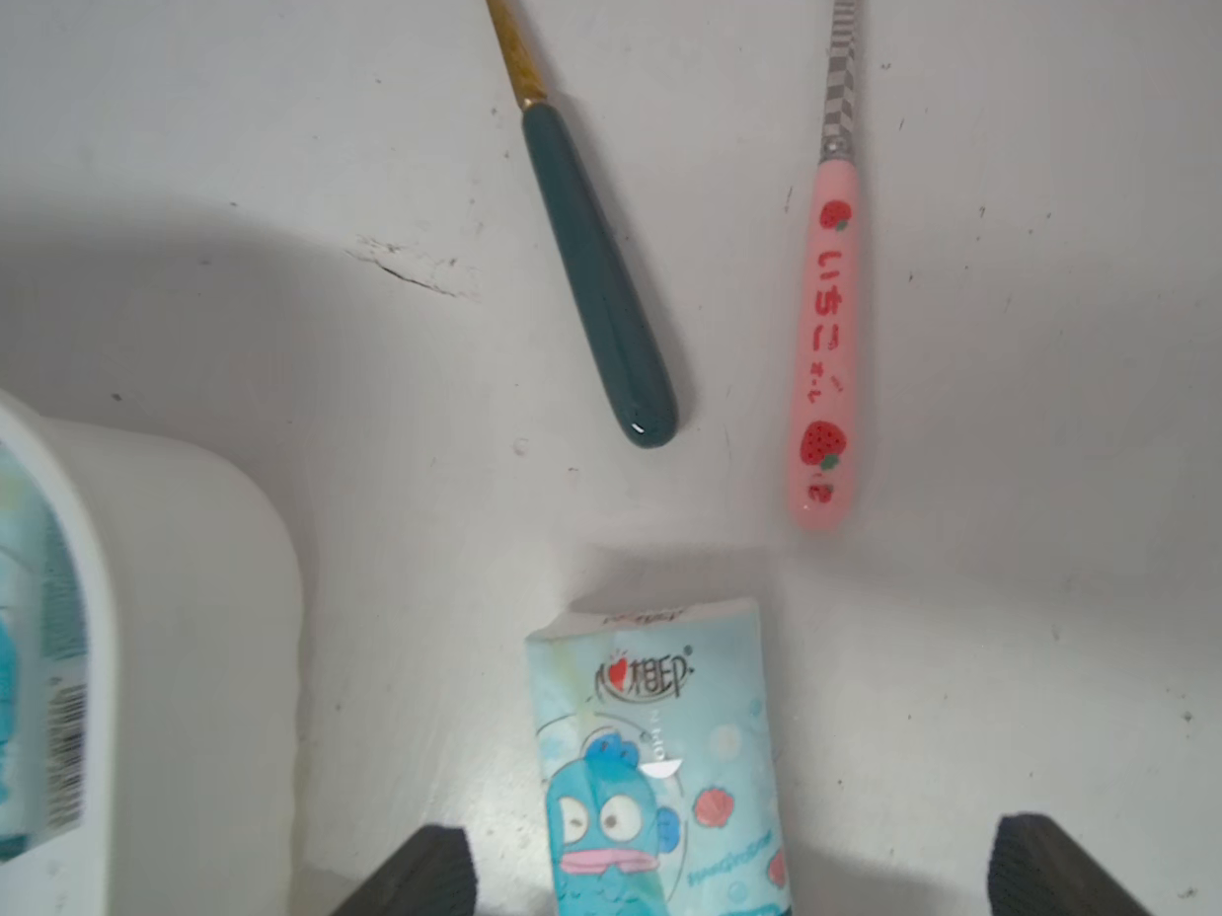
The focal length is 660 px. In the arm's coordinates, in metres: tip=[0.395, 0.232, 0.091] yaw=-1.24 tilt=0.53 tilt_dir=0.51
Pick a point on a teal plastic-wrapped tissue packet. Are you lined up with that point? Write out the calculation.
Teal plastic-wrapped tissue packet: at (656, 800)
Where the gripper would land: (714, 720)
Error right in the picture ≈ -0.013 m
Error up in the picture ≈ -0.016 m
Picture right, in the arm's axes = (cos(yaw), sin(yaw)) = (cos(-1.24), sin(-1.24)) = (0.325, -0.946)
Picture up, in the arm's axes = (-sin(yaw), cos(yaw)) = (0.946, 0.325)
Move = error right · picture right + error up · picture up = -0.013 · (0.325, -0.946) + (-0.016) · (0.946, 0.325) = (-0.019, 0.007) m
Goal = tip + move = (0.395, 0.232) + (-0.019, 0.007) = (0.376, 0.239) m
Length of the move = √((-0.019)² + 0.007²) = 0.02025 m
Lined up (within 0.02 m)? 0.02025 ≥ 0.02, so no
